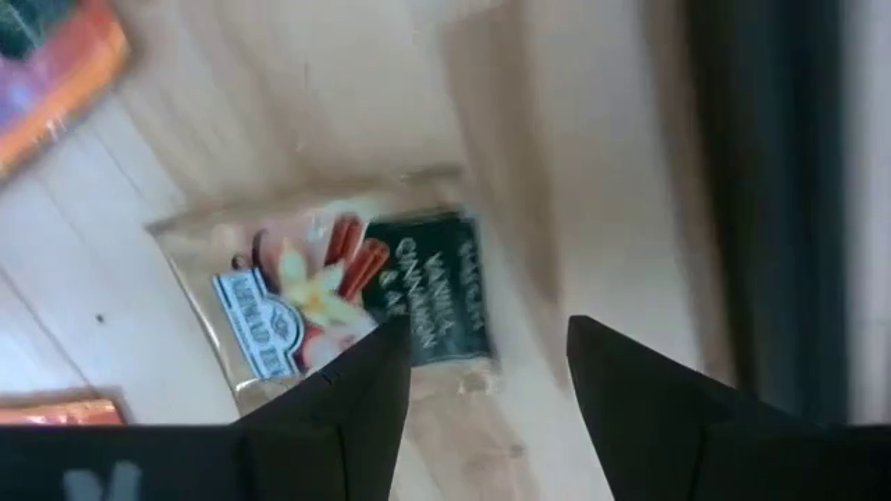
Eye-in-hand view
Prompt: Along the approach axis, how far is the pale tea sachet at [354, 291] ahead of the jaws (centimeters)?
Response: 1.1 centimeters more.

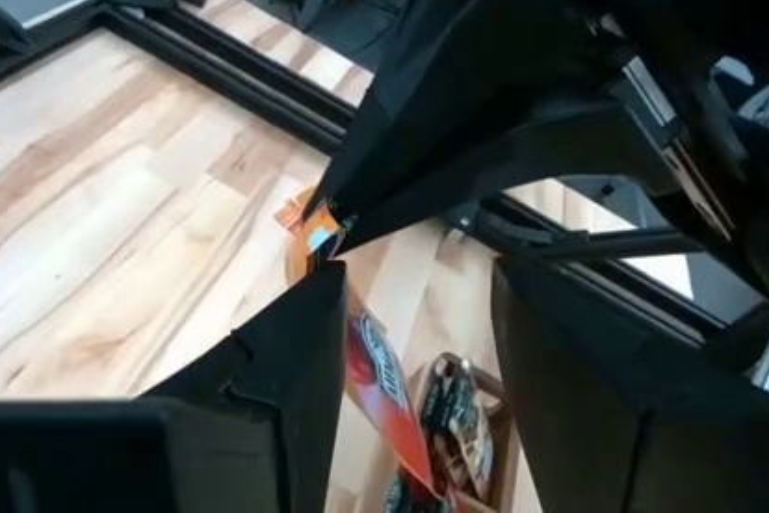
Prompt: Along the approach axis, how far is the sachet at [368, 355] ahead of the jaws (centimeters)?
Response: 1.5 centimeters more.

